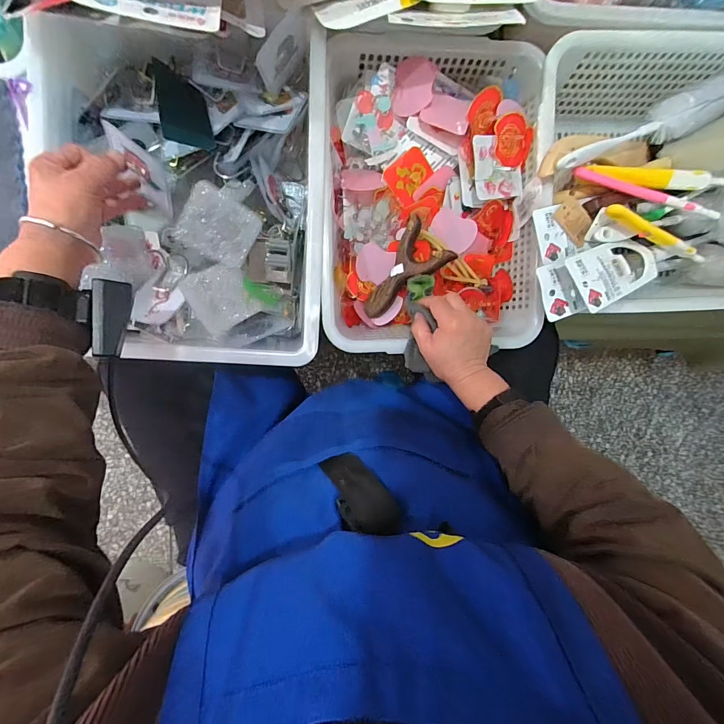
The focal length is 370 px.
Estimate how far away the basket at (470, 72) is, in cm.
51.1
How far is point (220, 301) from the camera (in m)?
0.46
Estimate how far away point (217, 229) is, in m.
0.46
